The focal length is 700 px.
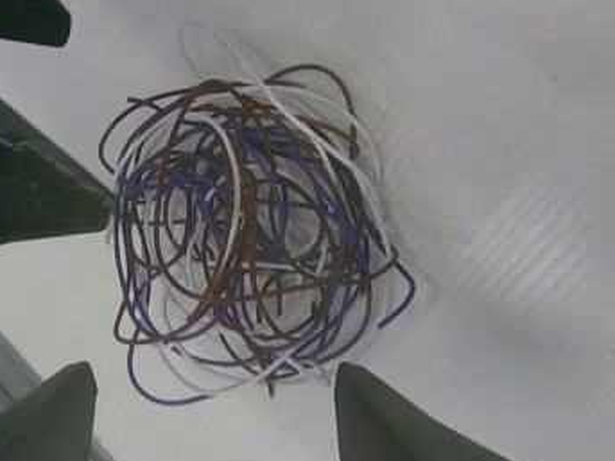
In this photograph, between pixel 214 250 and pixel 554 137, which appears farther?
pixel 214 250

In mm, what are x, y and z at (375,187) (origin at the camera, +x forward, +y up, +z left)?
(259, 15, -24)

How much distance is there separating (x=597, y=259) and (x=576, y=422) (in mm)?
52

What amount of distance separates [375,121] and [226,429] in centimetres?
13.3

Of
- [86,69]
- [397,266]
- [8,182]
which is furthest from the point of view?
[86,69]

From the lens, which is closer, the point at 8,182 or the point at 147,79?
the point at 8,182

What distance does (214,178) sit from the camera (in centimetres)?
27.1

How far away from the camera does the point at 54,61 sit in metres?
0.318

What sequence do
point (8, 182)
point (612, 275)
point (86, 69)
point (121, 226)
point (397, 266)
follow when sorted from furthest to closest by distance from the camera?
point (86, 69) > point (121, 226) > point (397, 266) > point (612, 275) > point (8, 182)

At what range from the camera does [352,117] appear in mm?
261

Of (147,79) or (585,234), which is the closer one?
(585,234)

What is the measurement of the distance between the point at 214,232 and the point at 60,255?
9.0 cm

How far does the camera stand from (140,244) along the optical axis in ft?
0.944

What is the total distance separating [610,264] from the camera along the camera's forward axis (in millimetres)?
231

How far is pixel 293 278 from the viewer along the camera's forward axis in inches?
10.50

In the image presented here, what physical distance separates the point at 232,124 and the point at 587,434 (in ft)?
0.532

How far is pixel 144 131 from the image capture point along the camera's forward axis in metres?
0.295

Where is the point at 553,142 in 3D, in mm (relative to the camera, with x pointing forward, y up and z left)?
(240, 27, -78)

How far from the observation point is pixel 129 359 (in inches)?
11.56

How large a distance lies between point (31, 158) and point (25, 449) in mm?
90

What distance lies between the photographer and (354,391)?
13.1 centimetres

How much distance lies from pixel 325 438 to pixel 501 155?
0.118 metres

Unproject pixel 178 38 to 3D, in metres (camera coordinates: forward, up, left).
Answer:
(0.293, 0.079, 0.054)
